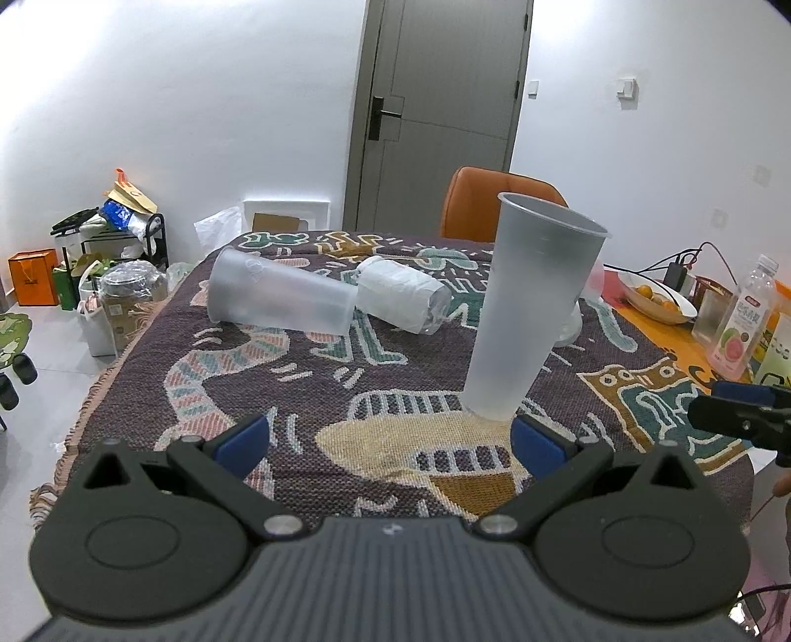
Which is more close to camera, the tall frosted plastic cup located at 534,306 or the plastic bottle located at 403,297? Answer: the tall frosted plastic cup
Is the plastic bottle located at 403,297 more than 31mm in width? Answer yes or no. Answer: yes
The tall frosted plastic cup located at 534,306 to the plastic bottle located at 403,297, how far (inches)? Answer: about 6.9in
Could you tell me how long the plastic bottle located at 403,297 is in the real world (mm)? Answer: about 110mm
